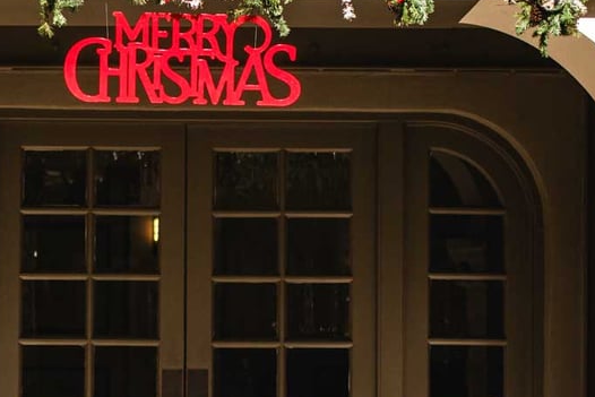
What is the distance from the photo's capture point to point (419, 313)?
6.81 m

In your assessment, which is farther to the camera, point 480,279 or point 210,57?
point 480,279

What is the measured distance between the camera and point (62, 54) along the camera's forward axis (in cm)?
646

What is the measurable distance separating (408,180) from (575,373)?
4.71 ft

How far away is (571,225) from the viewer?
6782mm

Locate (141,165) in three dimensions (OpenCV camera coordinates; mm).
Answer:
(-911, -193, 6737)

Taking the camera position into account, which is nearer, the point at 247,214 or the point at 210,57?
the point at 210,57

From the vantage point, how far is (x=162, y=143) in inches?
264

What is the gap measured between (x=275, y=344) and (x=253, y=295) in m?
0.31

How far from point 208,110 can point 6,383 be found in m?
1.98

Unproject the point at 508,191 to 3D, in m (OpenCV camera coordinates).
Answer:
(1.22, -0.04, 6.92)

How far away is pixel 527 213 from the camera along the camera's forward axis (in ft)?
22.7

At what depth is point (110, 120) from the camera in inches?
263

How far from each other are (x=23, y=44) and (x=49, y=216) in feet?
3.30

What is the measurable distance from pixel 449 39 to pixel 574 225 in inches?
50.1

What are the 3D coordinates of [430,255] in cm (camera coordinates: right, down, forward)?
(77, 33, 688)

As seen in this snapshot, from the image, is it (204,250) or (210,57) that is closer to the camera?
(210,57)

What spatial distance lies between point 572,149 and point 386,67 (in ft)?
3.83

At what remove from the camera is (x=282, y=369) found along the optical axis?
673cm

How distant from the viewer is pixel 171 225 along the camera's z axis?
6.70 metres

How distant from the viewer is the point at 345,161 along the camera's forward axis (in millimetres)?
6849
